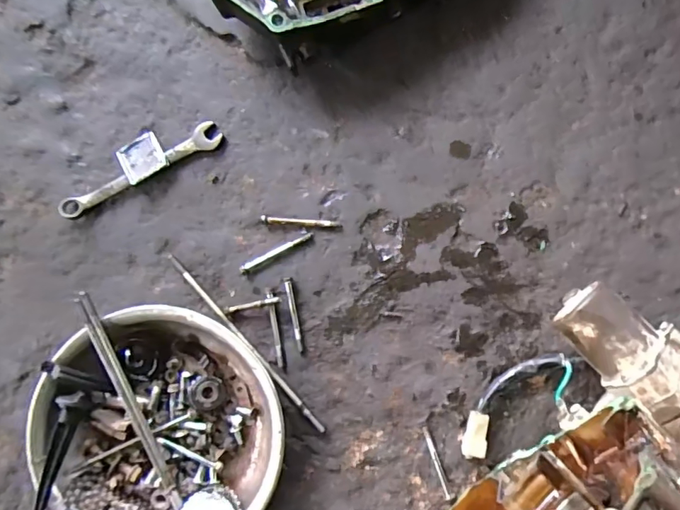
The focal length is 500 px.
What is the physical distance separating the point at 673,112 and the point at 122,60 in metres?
0.493

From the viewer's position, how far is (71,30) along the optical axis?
503 mm

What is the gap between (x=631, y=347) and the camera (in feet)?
1.068

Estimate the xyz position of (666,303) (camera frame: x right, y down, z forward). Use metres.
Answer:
(0.269, 0.040, 0.385)

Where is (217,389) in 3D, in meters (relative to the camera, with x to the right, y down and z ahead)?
(-0.105, 0.117, 0.444)

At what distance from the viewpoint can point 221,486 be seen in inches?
17.06

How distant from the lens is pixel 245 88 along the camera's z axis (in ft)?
1.550

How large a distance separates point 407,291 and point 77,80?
1.207 feet

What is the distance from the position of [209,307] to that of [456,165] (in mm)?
252

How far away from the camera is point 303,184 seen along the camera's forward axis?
1.480 feet

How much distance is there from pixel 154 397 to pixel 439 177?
312 mm

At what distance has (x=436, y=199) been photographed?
427 millimetres

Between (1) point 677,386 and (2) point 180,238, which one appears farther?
(2) point 180,238

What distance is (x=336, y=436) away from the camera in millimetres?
432

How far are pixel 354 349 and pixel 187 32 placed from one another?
1.079 ft

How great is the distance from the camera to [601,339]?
0.334 meters

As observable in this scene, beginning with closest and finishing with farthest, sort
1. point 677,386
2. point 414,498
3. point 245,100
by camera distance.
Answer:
1. point 677,386
2. point 414,498
3. point 245,100

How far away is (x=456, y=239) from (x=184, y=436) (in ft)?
0.954

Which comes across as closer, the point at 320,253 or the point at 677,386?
the point at 677,386

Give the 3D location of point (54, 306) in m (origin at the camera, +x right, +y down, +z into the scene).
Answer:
(-0.258, 0.048, 0.484)

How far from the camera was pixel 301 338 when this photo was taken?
0.440 m

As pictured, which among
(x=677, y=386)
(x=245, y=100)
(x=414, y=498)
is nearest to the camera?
(x=677, y=386)

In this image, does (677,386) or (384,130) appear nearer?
(677,386)
